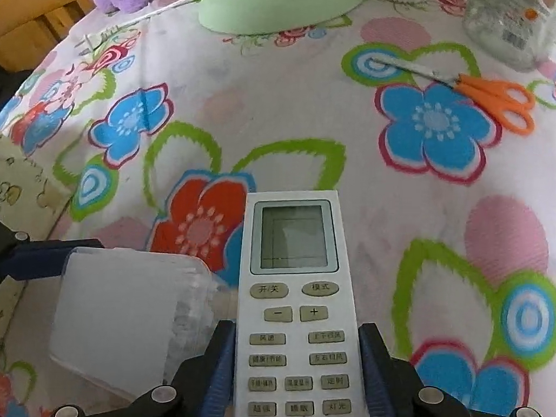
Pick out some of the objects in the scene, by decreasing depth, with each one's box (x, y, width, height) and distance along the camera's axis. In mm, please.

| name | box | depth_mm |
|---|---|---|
| orange scissors | [372, 54, 164, 82] | 183 |
| clear plastic container | [49, 248, 186, 152] | 110 |

